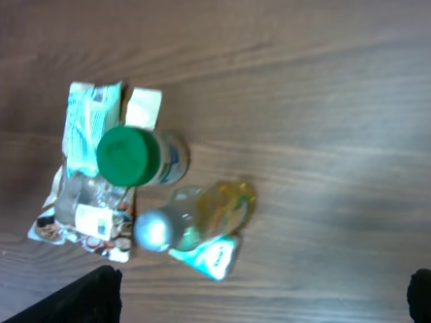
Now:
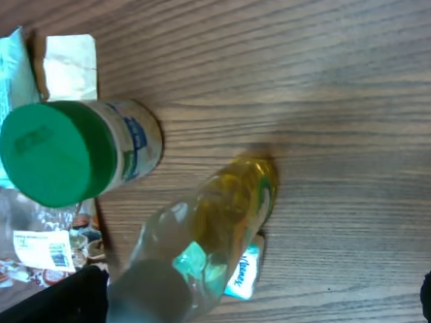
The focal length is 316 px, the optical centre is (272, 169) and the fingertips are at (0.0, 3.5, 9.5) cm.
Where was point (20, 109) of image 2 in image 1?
[115, 128]
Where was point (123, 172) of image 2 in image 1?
[160, 175]
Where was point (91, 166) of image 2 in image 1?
[146, 166]
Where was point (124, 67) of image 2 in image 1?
[176, 114]
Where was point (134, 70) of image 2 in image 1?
[181, 117]
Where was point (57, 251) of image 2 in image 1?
[102, 223]
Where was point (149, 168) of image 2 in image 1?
[176, 178]
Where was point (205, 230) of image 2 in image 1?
[201, 206]
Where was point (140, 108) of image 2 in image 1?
[179, 140]
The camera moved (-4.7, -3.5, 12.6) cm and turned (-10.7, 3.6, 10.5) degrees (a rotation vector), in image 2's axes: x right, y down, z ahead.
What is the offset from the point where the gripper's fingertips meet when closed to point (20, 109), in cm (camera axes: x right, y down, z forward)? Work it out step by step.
Match in image 1: (115, 128)
Lens distortion: small
Without the rotation = (115, 128) rotated by (10.7, -3.6, -10.5) degrees = (73, 97)
Shift in x = 73 − 20 = 53 px
Pixels from centre = 73 − 272 = -199 px
Depth = (focal length × move right − pixels from centre × move ahead) ÷ shift = (316 × (-4.7) − (-199) × 12.6) ÷ 53 = (-1485.2 − (-2507.4)) ÷ 53 = 1022.2 ÷ 53 = 19.3 cm
Right of the camera ≈ -15.6 cm
Down from the camera ≈ -3.7 cm
Offset = (right, down, depth) − fingertips = (-15.6, -3.7, 19.3) − (0.0, 3.5, 9.5) = (-15.6, -7.2, 9.8) cm
Would closing now pinch that exact spot? no
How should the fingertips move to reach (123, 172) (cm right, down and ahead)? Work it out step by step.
Match in image 1: (160, 175)
Lens distortion: small
Without the rotation = (160, 175) rotated by (10.7, -3.6, -10.5) degrees = (134, 138)
Shift in y = 138 − 172 = -34 px
Pixels from centre = 138 − 169 = -31 px
Depth = (focal length × move down − pixels from centre × move ahead) ÷ shift = (316 × (-3.5) − (-31) × 12.6) ÷ (-34) = (-1106 − (-390.6)) ÷ (-34) = -715.4 ÷ (-34) = 21.0 cm
Right of the camera = (x − centre x) × depth ÷ focal length = (123 − 272) × 21.0 ÷ 316 = -9.9 cm
Down from the camera = (y − centre y) × depth ÷ focal length = (172 − 169) × 21.0 ÷ 316 = 0.2 cm
Offset = (right, down, depth) − fingertips = (-9.9, 0.2, 21.0) − (0.0, 3.5, 9.5) = (-9.9, -3.3, 11.5) cm
Would closing now pinch that exact spot? no
